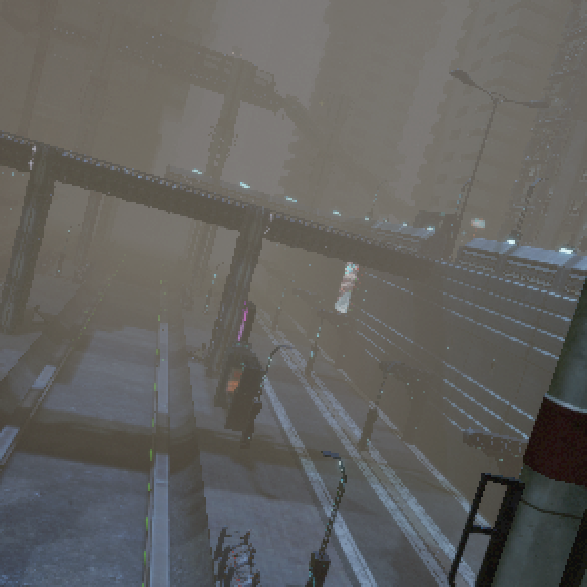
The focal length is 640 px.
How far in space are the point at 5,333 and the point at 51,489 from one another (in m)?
18.4

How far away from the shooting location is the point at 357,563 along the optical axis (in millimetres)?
24142

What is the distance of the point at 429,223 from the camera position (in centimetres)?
5707

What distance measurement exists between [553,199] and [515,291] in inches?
989

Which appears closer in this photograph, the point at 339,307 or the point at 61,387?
the point at 61,387

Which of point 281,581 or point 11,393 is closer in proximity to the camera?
point 281,581

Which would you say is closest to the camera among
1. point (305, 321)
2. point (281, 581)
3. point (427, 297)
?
point (281, 581)

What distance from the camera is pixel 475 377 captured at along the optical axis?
36.6 metres

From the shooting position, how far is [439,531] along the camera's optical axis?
29.1m

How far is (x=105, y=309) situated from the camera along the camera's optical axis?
202ft

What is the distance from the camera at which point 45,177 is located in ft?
131

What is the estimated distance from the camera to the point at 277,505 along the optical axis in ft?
89.4

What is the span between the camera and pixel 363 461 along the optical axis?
35766mm

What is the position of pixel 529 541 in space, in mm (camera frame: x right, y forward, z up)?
(3617, 9567, -3796)

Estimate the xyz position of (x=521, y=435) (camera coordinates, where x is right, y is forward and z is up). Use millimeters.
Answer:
(11202, 30770, -6982)

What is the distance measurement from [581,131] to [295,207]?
111 ft

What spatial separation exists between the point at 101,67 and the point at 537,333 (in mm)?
68453

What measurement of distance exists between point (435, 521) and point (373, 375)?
21932mm

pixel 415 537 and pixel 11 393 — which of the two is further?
pixel 11 393

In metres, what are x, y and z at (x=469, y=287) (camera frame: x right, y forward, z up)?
(11.04, 39.50, 0.32)

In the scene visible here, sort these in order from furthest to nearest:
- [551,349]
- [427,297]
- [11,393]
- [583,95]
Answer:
[583,95] > [427,297] > [11,393] > [551,349]

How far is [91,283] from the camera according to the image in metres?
70.2

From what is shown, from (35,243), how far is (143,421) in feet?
50.4
